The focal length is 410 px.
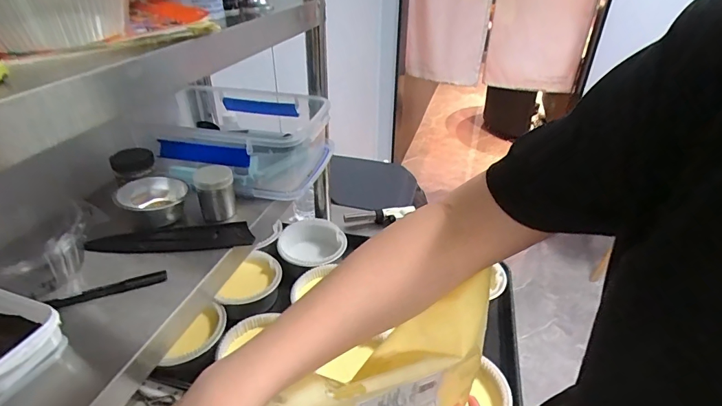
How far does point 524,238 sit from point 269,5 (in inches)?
18.04

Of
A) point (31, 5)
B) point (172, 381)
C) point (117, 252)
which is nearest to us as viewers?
point (31, 5)

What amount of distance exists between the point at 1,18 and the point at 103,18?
0.07 meters

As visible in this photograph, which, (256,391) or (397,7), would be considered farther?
(397,7)

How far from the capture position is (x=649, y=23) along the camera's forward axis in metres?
1.73

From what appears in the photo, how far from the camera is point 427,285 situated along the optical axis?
0.31 meters

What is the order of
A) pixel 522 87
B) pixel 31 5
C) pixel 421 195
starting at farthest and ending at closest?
pixel 522 87
pixel 421 195
pixel 31 5

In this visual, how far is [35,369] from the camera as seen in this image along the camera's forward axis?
377 millimetres

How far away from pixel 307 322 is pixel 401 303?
0.07 metres

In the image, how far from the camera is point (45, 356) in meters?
0.39

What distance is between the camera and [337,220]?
36.42 inches

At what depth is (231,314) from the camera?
2.257ft

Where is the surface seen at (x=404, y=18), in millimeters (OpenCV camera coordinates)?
(239, -1011, 2243)

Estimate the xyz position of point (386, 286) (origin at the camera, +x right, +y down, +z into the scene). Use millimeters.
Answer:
(19, 60, 295)

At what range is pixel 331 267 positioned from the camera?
751mm

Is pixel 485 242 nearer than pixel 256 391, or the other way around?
pixel 256 391

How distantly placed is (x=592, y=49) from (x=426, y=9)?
83.6 centimetres

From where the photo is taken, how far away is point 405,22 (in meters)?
2.26

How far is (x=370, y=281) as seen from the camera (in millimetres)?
291

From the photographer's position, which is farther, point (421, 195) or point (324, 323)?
point (421, 195)

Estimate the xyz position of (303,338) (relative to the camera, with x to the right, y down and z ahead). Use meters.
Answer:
(-0.038, 0.090, 0.271)

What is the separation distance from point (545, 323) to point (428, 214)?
1.54 metres

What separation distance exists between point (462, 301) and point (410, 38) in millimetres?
2154
